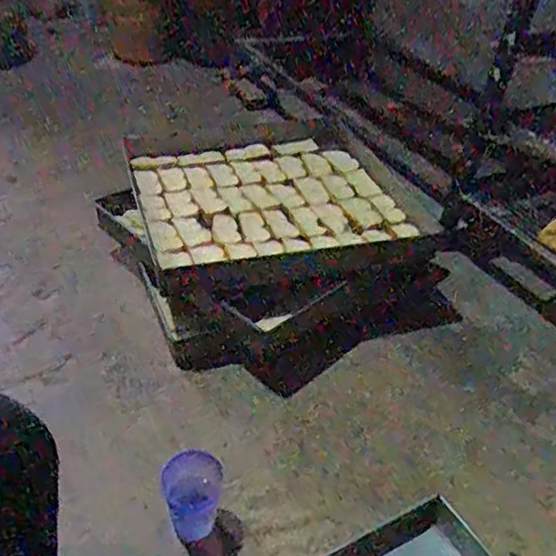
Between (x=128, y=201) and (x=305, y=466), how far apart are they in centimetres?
64.5

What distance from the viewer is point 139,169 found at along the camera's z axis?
1178mm

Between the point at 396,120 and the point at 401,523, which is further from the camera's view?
the point at 396,120

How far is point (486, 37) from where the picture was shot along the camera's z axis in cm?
107.3

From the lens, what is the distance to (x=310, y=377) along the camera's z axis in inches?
38.76

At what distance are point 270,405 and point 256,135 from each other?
63.1 cm

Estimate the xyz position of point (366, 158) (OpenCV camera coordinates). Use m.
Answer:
(0.192, -0.258, 1.267)

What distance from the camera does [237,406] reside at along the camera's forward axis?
933 mm

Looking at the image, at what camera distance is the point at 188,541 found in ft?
2.469

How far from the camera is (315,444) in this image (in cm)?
90.0

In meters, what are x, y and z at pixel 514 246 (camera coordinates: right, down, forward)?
(0.439, -0.058, 1.091)

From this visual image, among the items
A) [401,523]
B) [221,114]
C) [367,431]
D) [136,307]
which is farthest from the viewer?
[221,114]

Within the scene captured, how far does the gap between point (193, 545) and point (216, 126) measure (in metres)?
0.828

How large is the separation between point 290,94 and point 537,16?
0.480m

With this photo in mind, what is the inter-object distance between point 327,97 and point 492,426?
72.8 cm

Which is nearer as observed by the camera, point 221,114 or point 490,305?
point 490,305

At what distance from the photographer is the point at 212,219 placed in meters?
1.041

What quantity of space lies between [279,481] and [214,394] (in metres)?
0.180

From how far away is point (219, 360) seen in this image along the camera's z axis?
0.971 m

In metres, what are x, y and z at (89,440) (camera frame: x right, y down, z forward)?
(-0.289, 0.250, 0.904)

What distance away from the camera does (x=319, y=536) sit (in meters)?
0.791

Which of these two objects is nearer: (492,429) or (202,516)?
(202,516)

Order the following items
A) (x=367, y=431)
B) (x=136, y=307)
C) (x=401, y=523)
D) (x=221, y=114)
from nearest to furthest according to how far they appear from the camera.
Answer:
(x=401, y=523)
(x=367, y=431)
(x=136, y=307)
(x=221, y=114)
